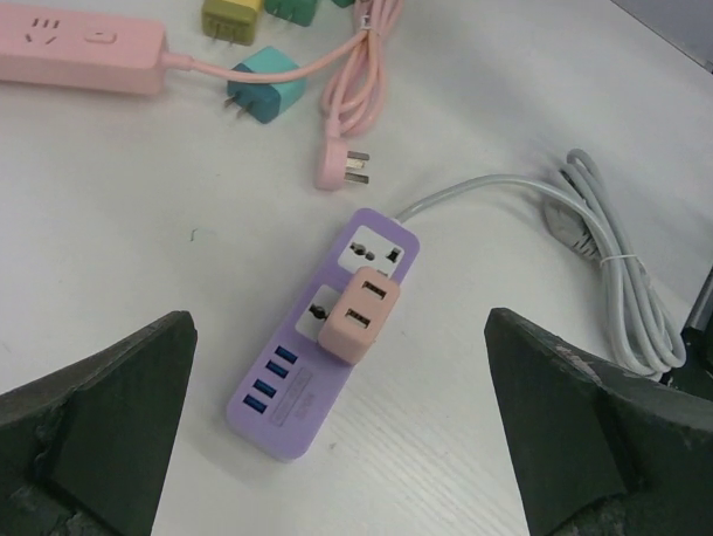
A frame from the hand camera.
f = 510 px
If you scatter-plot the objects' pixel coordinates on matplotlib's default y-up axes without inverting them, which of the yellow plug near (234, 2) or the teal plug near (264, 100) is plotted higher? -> the teal plug
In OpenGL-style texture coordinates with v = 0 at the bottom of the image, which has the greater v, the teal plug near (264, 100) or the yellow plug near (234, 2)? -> the yellow plug
